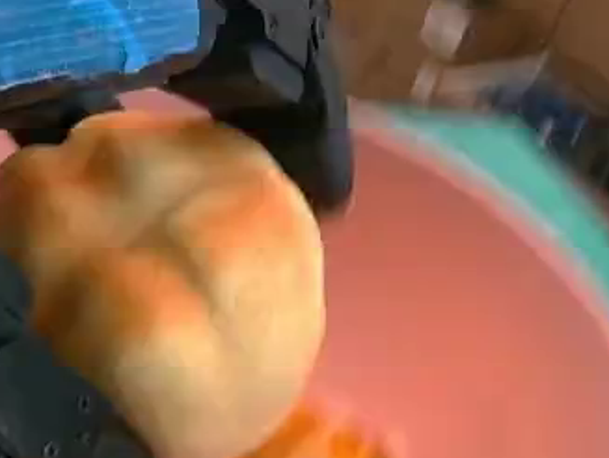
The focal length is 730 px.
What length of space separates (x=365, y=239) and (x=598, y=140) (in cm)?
147.9

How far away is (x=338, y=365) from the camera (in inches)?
10.04

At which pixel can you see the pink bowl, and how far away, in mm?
(526, 377), 215 mm

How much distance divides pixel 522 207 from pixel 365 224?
195mm

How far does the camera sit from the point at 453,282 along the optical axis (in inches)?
9.40

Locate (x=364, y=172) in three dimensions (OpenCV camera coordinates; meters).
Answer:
(0.019, -0.019, 0.248)

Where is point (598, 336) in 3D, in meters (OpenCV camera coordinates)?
(0.074, 0.027, 0.198)

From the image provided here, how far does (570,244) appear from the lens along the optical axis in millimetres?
402

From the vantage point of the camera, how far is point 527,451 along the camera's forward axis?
206 millimetres

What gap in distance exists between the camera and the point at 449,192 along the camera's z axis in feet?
0.78

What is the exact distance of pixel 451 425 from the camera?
0.754ft

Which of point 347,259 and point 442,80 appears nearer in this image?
point 347,259

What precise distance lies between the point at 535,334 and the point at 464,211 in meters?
0.04

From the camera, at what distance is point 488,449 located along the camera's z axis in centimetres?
21.7

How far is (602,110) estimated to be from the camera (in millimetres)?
1720

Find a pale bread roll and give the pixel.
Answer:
[162, 282]

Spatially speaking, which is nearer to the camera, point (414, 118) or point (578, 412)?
point (578, 412)

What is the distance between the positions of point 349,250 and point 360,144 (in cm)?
3.7
